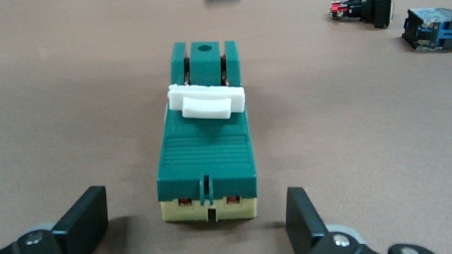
Lining the jaws up with the white lever located at column 205, row 101 requires a translation of 0 centimetres to the right and 6 centimetres up.
Right now, the load switch located at column 206, row 150 is 4 centimetres from the gripper tips.
